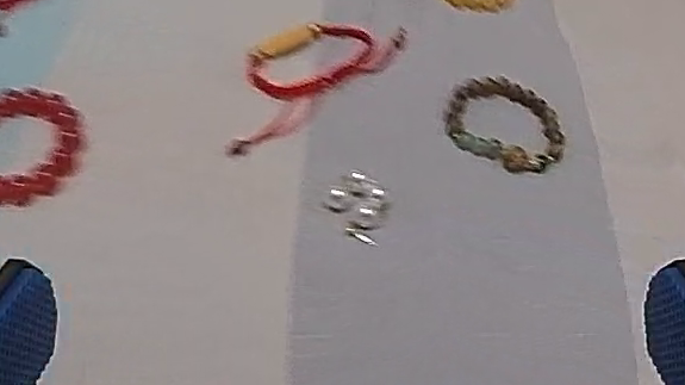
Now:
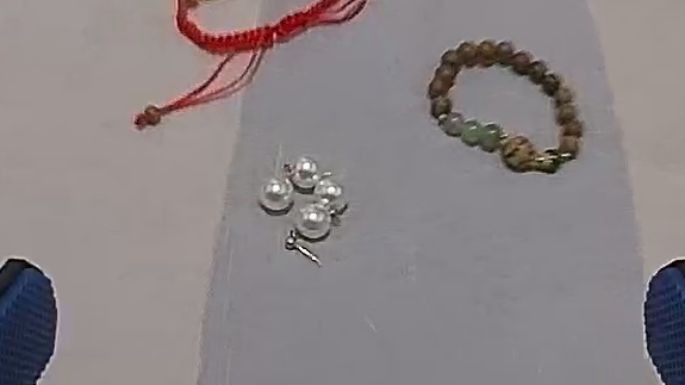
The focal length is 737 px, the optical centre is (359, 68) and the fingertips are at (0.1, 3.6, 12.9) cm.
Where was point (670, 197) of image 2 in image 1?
[638, 188]
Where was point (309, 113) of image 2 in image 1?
[356, 139]
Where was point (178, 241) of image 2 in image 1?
[266, 235]
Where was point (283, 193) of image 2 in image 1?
[342, 196]
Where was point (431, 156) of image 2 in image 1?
[449, 165]
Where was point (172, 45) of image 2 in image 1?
[248, 95]
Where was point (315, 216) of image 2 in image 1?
[367, 211]
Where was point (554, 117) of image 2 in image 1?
[542, 131]
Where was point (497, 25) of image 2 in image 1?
[496, 64]
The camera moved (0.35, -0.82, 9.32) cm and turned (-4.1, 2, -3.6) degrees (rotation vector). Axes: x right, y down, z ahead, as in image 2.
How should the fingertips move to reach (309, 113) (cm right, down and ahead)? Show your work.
Match in image 1: (356, 139)
Lens distortion: small
With the camera's turn undone = (356, 139) rotated by (4.1, -2, 3.6) degrees = (328, 85)
Disparity in y = 85 - 113 = -28 px
Pixels from centre = 85 - 68 = 17 px
Depth = (focal length * move down - pixels from centre * move ahead) / disparity = (737 * (-0.82) - 17 * 9.32) / (-28) = (-604.34 - 158.44) / (-28) = -762.78 / (-28) = 27.2 cm
Right of the camera = (x - centre x) * depth / focal length = (309 - 359) * 27.2 / 737 = -1.8 cm
Down from the camera = (y - centre y) * depth / focal length = (113 - 68) * 27.2 / 737 = 1.7 cm
Offset = (right, down, depth) - fingertips = (-1.8, 1.7, 27.2) - (0.1, 3.6, 12.9) = (-1.9, -1.9, 14.3) cm
Between the fingers? no
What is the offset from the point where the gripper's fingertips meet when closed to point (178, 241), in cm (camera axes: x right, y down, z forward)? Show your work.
Match in image 1: (266, 235)
Lens distortion: small
With the camera's turn undone = (266, 235) rotated by (4.1, -2, 3.6) degrees = (233, 174)
Disparity in y = 174 - 241 = -67 px
Pixels from centre = 174 - 68 = 106 px
Depth = (focal length * move down - pixels from centre * move ahead) / disparity = (737 * (-0.82) - 106 * 9.32) / (-67) = (-604.34 - 987.92) / (-67) = -1592.26 / (-67) = 23.8 cm
Right of the camera ~ -6.1 cm
Down from the camera ~ 5.8 cm
Offset = (right, down, depth) - fingertips = (-6.1, 5.8, 23.8) - (0.1, 3.6, 12.9) = (-6.2, 2.2, 10.9) cm
Between the fingers? no
